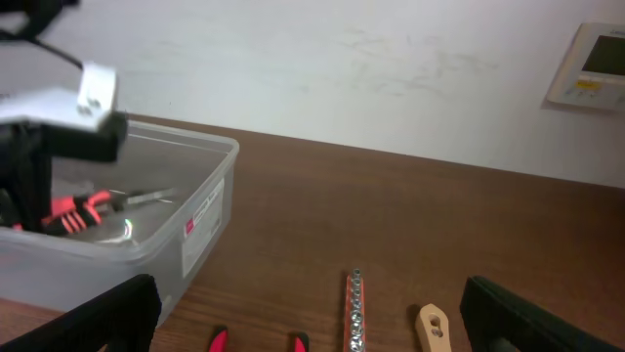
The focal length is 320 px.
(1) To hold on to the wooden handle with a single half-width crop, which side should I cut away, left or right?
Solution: left
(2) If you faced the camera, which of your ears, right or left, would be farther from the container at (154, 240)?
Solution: left
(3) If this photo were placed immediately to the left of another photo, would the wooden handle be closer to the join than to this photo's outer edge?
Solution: yes
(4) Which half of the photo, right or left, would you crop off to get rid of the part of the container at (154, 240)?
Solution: left
